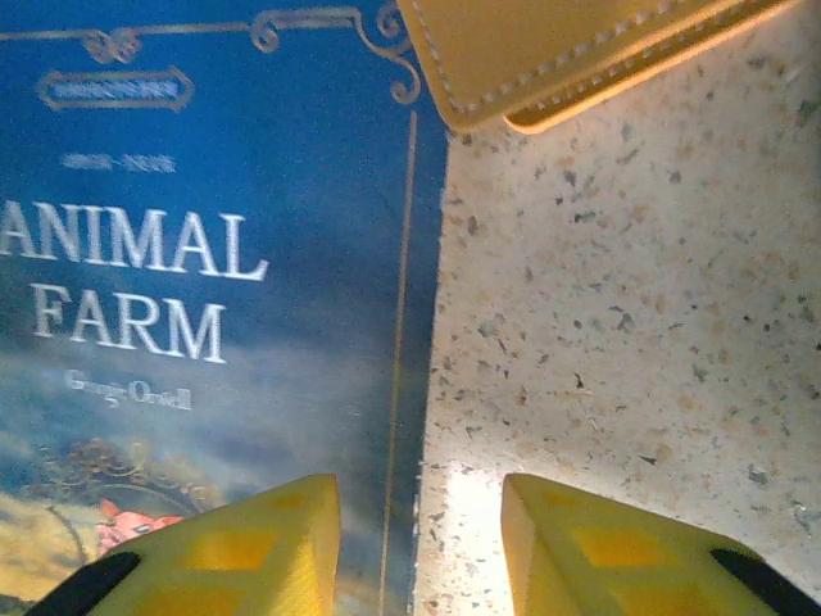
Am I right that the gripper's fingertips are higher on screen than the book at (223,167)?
No.

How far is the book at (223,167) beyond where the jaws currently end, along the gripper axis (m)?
Around 0.034 m to go.

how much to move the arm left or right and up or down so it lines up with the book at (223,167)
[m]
The offset is 0.039 m left and 0.054 m up.

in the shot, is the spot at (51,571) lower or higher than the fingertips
In the shot, the spot at (51,571) appears lower than the fingertips.

